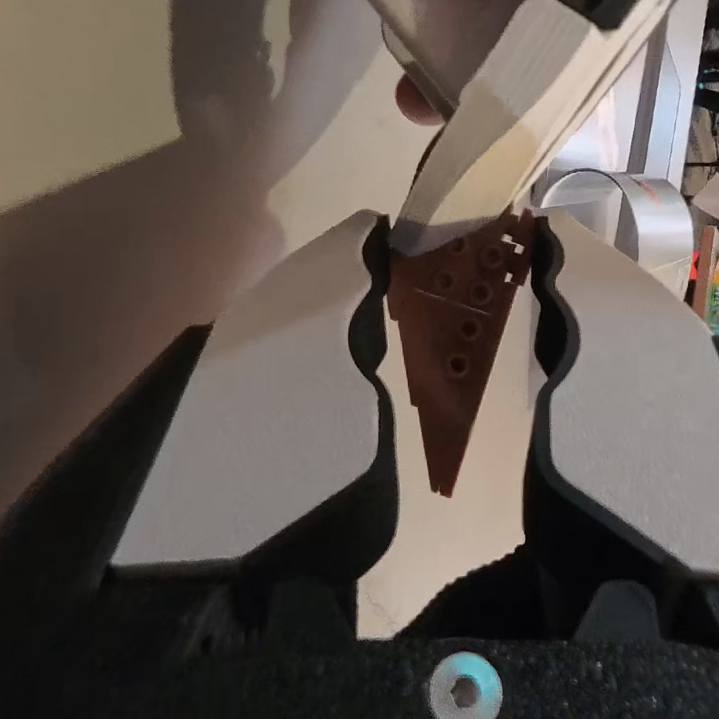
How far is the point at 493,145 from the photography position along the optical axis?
0.100m

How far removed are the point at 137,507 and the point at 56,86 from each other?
3.80 inches

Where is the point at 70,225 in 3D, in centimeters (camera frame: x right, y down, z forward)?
(-5.8, -3.0, 13.8)

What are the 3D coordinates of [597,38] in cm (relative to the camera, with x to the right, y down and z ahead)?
(3.8, -5.2, 8.9)

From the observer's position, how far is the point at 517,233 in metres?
0.125

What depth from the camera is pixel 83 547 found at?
73mm

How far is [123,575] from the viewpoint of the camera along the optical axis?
0.231 ft

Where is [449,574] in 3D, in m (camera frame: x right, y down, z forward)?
(0.044, 0.094, 0.297)

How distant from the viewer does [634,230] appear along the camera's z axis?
294 mm

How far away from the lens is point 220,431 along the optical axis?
8.3 centimetres

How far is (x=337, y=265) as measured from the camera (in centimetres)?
10.9

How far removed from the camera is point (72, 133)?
0.441 ft

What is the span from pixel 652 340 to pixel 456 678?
5.5cm

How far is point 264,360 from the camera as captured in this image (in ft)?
0.302
